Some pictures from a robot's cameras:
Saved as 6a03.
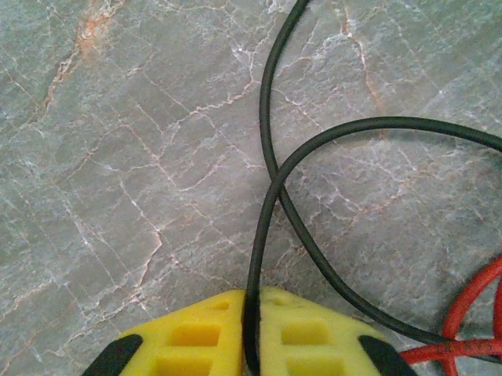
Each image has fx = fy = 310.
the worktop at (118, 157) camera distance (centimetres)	10.2
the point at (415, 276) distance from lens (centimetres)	8.9
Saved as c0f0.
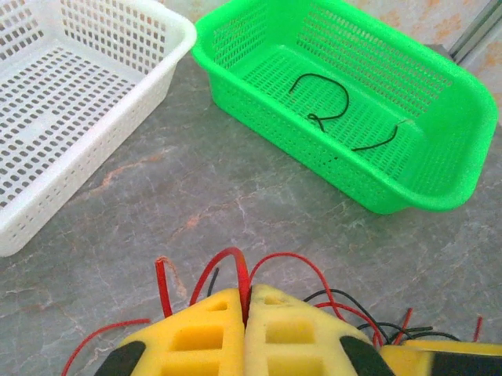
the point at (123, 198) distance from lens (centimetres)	35.5
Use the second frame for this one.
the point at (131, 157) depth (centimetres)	38.3
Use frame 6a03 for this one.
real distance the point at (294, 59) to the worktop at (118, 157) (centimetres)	6.5
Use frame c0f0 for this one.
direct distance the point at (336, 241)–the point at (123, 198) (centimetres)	25.7
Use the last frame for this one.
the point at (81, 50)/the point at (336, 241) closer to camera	point at (336, 241)
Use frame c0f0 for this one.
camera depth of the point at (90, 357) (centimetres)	27.5
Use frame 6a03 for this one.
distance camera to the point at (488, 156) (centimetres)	8.7
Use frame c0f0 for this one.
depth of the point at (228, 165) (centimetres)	40.2
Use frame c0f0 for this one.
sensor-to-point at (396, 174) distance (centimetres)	44.0
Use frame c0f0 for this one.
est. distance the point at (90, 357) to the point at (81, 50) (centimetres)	40.3
